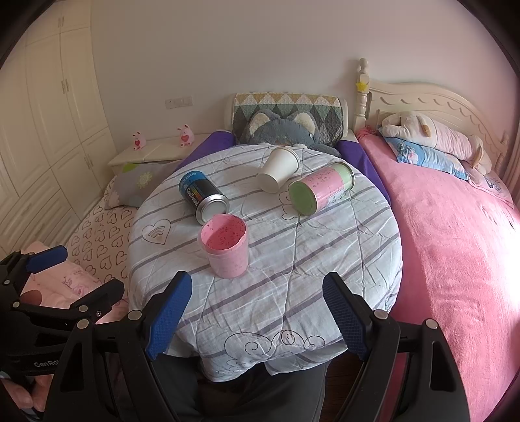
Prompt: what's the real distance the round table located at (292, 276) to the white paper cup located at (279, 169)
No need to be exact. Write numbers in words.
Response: twenty-two centimetres

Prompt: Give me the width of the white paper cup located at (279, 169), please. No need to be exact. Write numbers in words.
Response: six centimetres

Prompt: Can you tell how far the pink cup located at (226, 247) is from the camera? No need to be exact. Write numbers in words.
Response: twenty-five centimetres

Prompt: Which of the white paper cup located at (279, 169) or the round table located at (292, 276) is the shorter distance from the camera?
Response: the round table

